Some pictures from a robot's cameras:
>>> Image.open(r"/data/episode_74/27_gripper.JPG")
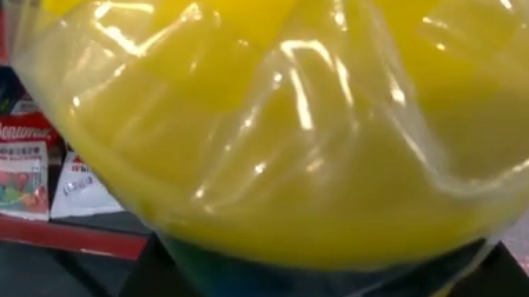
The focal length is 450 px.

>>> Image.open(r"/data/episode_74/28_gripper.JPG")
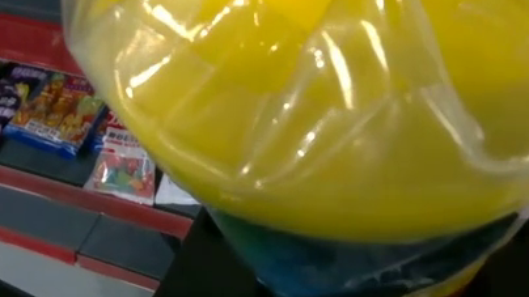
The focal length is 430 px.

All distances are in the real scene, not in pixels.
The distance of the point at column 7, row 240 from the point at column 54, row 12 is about one hundred seven centimetres.
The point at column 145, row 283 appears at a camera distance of one hundred twelve centimetres.
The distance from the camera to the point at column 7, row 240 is one hundred twenty-four centimetres.
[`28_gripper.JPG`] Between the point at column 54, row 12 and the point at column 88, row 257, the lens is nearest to the point at column 54, row 12.
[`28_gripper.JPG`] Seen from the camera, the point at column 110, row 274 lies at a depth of one hundred fifteen centimetres.
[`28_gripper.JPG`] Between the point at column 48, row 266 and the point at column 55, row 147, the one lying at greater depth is the point at column 48, row 266.
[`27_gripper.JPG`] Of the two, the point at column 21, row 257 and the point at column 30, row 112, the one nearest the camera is the point at column 30, row 112.
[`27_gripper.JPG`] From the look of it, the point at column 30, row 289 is one hundred four centimetres from the camera.
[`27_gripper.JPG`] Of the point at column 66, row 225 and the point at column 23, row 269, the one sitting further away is the point at column 23, row 269.
